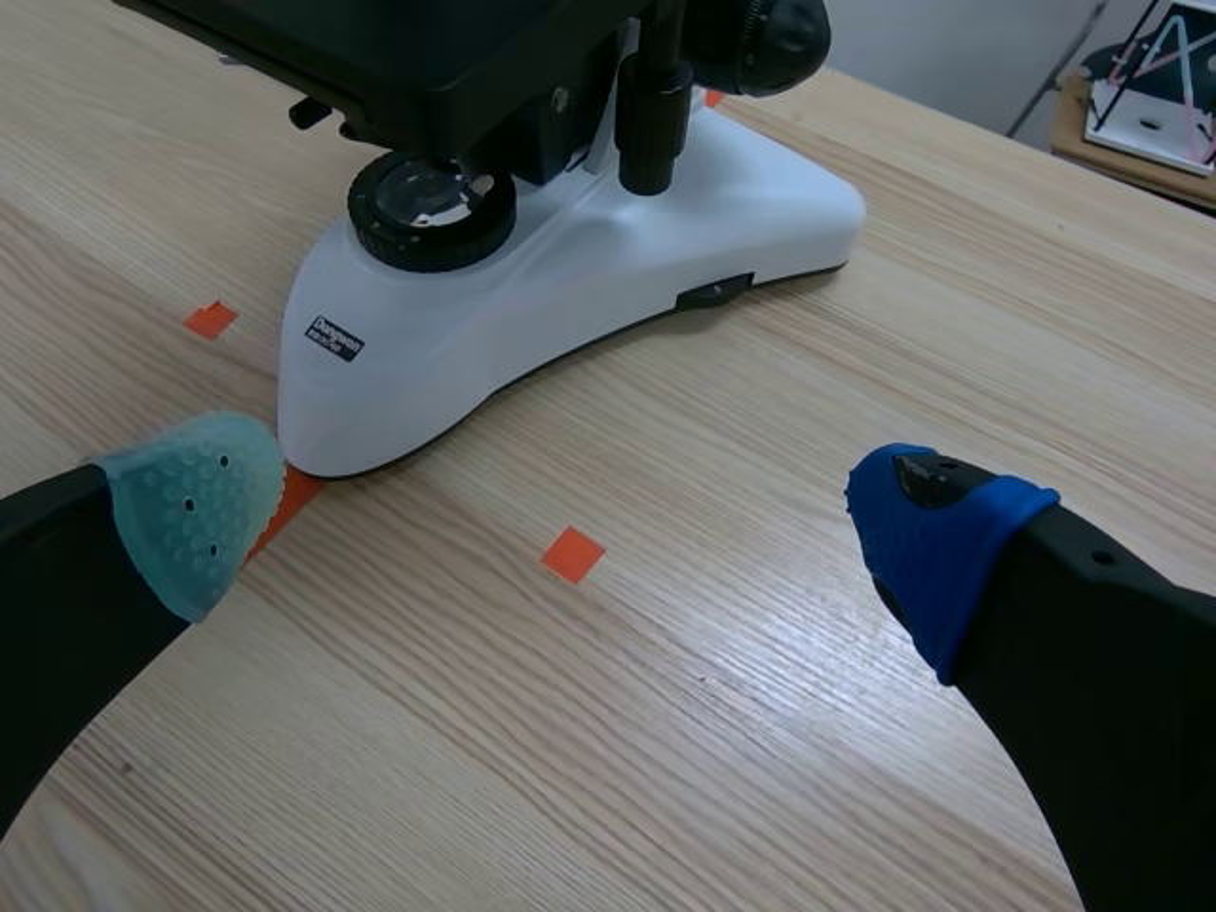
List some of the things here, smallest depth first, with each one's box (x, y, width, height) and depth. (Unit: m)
- orange tape piece: [542, 528, 64, 57]; 0.303 m
- white and black microscope: [118, 0, 746, 479]; 0.311 m
- orange tape piece: [245, 466, 78, 96]; 0.312 m
- orange tape piece: [184, 300, 54, 40]; 0.358 m

